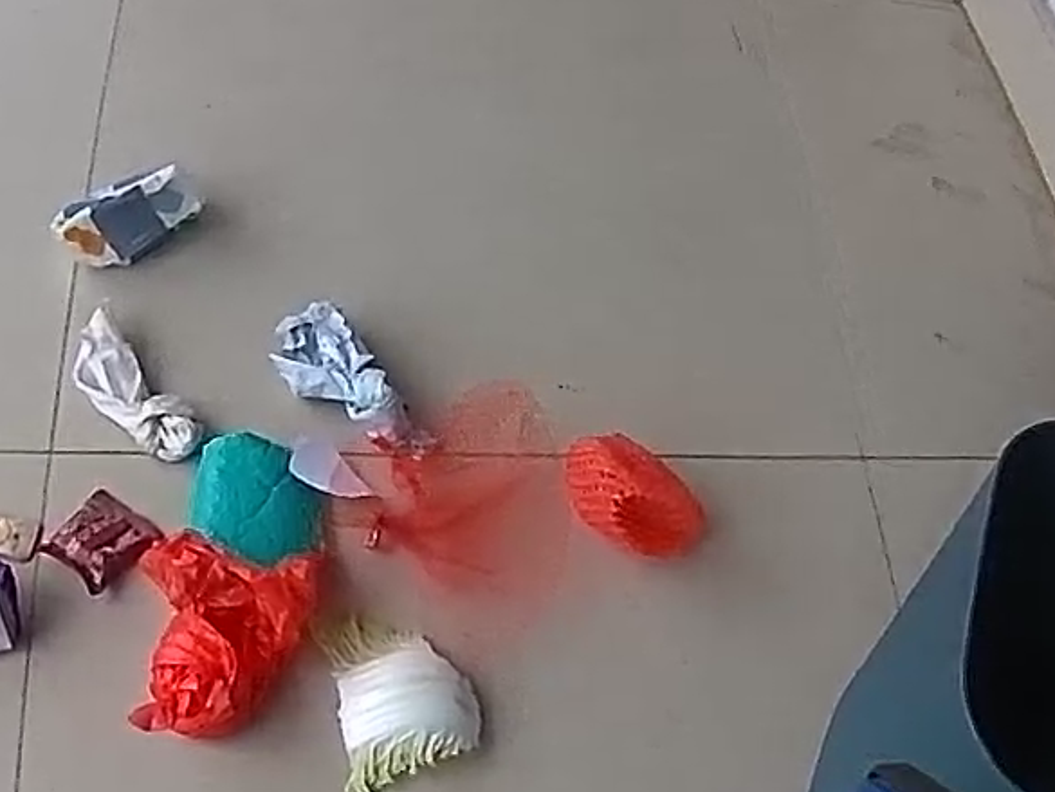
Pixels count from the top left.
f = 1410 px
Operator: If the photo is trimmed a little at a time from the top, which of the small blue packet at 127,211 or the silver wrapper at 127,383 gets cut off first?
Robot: the small blue packet
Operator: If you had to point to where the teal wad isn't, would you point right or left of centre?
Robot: right
